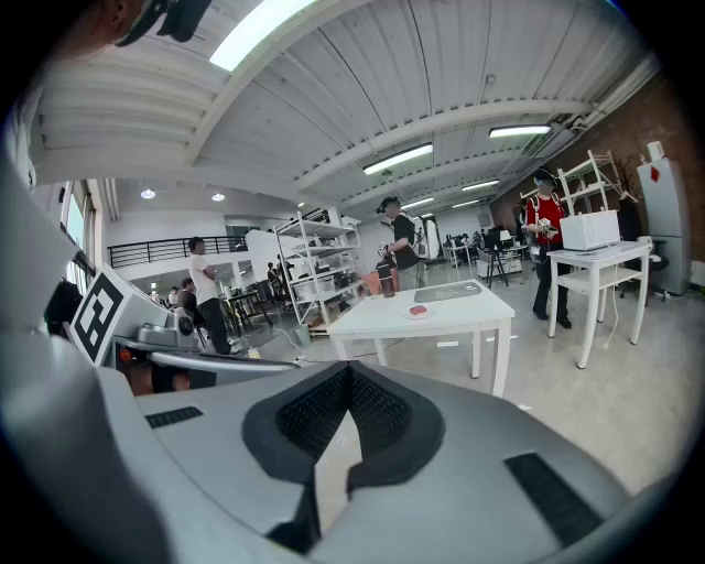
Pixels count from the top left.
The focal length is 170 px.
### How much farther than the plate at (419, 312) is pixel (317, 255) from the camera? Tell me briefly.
2.60 m behind.

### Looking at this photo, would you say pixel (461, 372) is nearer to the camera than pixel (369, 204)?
Yes

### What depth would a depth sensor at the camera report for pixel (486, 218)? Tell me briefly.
Close to 4.88 m.

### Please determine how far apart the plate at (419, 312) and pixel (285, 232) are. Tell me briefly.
About 2.60 m.

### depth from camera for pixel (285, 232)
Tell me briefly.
Depth: 2.67 m.

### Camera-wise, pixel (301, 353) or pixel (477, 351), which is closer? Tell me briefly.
Pixel (477, 351).

